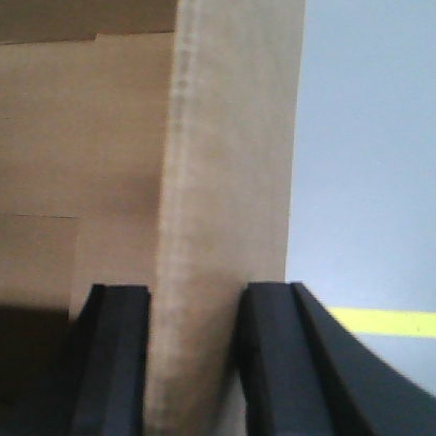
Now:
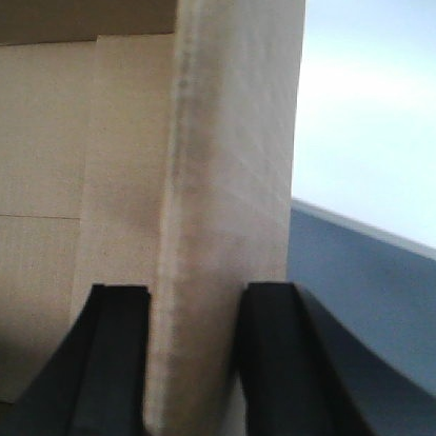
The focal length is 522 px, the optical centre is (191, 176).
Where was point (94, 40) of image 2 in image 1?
[93, 39]
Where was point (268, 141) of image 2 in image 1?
[270, 142]
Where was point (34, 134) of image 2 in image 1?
[35, 134]
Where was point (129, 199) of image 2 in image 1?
[130, 199]
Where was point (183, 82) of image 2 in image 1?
moved
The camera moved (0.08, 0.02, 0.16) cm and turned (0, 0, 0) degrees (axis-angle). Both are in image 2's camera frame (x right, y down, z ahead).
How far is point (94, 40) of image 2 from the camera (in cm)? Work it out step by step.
Same point in image 1: (93, 39)
Lens distortion: small
With the camera's turn undone = (93, 39) rotated by (0, 0, 0) degrees = (93, 39)
Shift in x = 93 - 94 = -1 px, too small to triangulate
Depth by eye ~ 36.8 cm
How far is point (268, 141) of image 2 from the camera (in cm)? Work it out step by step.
Same point in image 1: (270, 142)
Lens distortion: small
With the camera's turn undone = (270, 142) rotated by (0, 0, 0) degrees = (270, 142)
Shift in x = 270 - 268 = 2 px, too small to triangulate
Depth by eye ~ 13.3 cm
